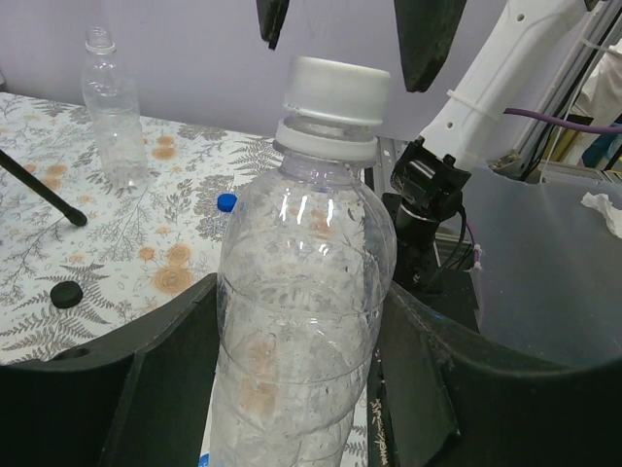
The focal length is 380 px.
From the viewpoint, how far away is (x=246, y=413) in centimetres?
12.2

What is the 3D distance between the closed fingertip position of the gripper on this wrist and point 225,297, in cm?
3.7

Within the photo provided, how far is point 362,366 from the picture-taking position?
0.409 feet

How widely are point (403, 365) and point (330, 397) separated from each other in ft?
0.092

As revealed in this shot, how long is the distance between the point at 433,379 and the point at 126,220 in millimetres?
511

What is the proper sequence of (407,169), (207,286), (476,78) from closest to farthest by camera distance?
(207,286)
(476,78)
(407,169)

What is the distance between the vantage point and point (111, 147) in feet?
1.700

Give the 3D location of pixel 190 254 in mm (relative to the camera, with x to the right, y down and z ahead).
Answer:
(-143, 22, 485)

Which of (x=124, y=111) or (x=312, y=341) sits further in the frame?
(x=124, y=111)

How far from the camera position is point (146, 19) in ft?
2.134

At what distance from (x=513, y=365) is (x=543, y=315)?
51.6 cm

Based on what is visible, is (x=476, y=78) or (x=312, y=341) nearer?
(x=312, y=341)

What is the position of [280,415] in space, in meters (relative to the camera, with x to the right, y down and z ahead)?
(-0.007, 0.056, 0.119)

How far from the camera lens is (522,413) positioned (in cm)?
5.1

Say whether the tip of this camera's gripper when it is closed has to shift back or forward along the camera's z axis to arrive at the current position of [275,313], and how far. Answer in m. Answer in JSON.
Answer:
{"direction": "back", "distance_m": 0.042}

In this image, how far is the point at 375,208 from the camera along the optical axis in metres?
0.114

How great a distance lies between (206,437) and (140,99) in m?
0.653

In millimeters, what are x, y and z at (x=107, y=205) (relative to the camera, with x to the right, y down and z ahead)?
(-274, -44, 530)

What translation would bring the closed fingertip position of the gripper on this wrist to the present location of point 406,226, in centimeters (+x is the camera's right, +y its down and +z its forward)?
(14.0, -3.3, 36.3)

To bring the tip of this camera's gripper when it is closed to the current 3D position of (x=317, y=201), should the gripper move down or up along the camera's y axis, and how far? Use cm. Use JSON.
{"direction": "up", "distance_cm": 2.8}

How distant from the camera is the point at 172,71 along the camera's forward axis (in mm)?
706

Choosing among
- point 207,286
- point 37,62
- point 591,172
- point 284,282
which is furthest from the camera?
point 591,172

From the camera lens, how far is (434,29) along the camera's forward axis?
10.6 cm

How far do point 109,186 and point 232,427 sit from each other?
525mm

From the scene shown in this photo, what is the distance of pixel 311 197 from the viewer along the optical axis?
0.105 metres

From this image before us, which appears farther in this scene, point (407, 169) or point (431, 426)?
point (407, 169)

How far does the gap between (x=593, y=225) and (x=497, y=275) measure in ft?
0.907
